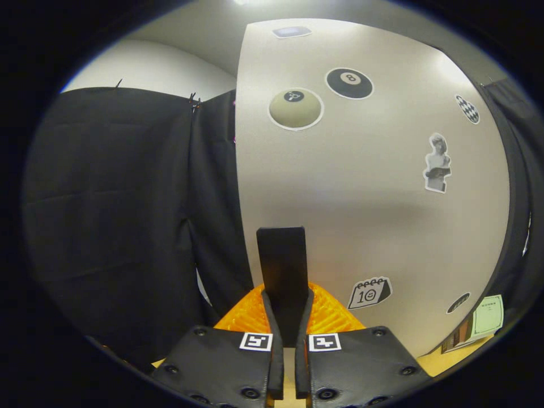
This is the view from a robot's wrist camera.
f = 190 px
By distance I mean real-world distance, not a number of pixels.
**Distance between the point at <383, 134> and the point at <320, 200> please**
7.9 centimetres

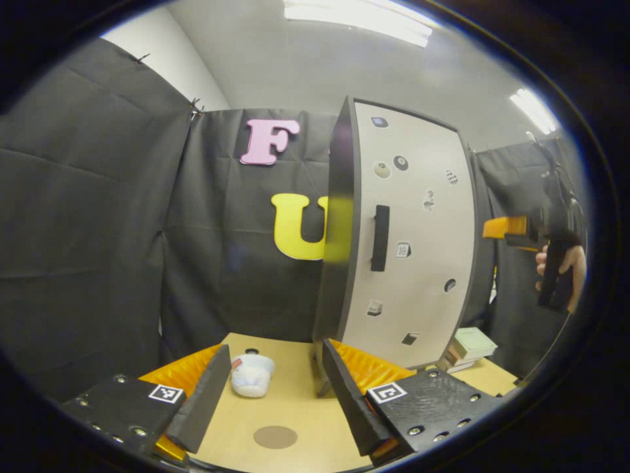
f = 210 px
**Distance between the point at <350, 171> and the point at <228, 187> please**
70.6 centimetres

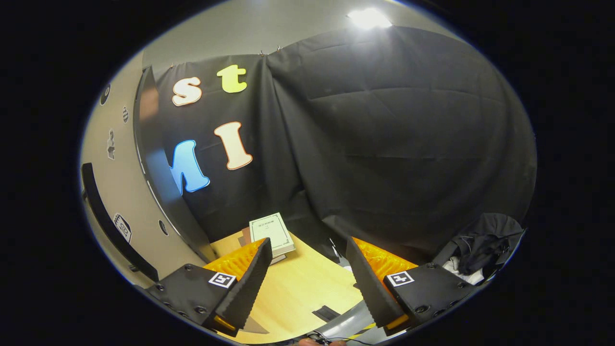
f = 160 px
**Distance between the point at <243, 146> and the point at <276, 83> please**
53.3 centimetres

